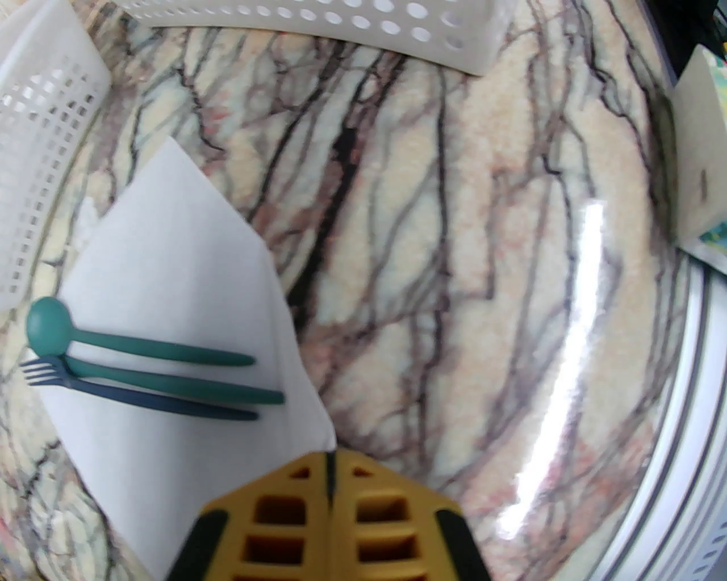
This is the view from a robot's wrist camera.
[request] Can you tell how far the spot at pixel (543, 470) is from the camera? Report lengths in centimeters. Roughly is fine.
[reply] ~11 cm
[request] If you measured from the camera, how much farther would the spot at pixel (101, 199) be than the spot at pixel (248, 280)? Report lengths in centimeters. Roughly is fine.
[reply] ~4 cm
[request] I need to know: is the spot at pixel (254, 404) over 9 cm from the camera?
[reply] Yep
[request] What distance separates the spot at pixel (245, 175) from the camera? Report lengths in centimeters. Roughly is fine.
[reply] ~17 cm
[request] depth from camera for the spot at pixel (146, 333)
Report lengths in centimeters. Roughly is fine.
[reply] ~17 cm
